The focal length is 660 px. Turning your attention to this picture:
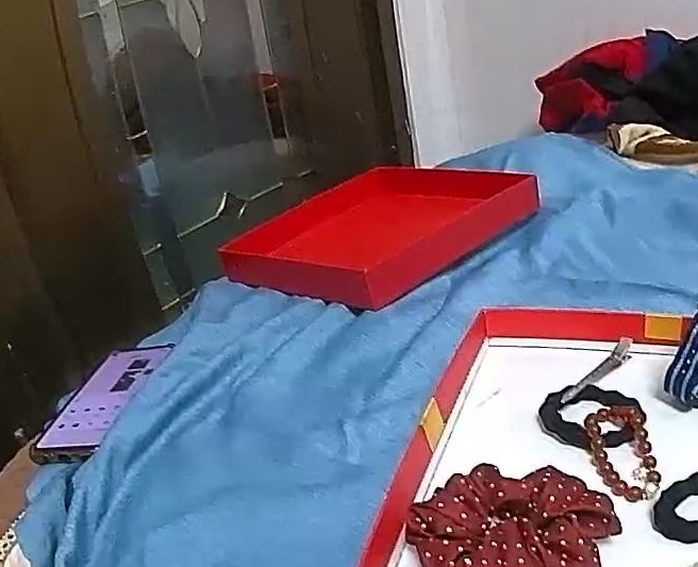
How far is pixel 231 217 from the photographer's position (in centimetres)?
105.4

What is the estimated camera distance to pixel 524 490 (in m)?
0.279

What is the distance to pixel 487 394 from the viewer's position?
0.396 m

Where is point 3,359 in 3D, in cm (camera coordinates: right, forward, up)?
(-46.7, 78.8, -6.4)

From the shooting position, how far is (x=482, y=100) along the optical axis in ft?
4.009

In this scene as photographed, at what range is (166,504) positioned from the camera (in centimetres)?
37.3

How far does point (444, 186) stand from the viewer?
0.728 meters

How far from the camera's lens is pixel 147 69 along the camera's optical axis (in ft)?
2.955

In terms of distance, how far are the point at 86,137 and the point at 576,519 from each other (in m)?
0.814

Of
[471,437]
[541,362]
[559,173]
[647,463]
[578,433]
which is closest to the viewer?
[647,463]

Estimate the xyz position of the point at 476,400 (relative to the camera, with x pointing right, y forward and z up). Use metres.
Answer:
(0.078, 0.393, -0.072)

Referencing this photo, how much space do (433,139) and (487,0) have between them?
30.2 cm

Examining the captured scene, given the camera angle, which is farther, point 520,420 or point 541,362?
point 541,362

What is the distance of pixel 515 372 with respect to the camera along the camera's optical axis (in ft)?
1.352

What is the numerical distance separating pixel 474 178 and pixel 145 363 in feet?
1.246

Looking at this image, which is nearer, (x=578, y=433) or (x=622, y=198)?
(x=578, y=433)

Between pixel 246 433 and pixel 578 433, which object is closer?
pixel 578 433

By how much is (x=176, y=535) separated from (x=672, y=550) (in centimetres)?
26.6

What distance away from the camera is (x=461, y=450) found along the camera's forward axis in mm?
353

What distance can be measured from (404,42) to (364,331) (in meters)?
0.853

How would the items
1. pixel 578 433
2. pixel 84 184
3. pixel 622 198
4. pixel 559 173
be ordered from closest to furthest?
pixel 578 433 → pixel 622 198 → pixel 559 173 → pixel 84 184

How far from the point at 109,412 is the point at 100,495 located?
0.104m

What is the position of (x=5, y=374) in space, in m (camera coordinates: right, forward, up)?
(-0.468, 0.792, -0.085)
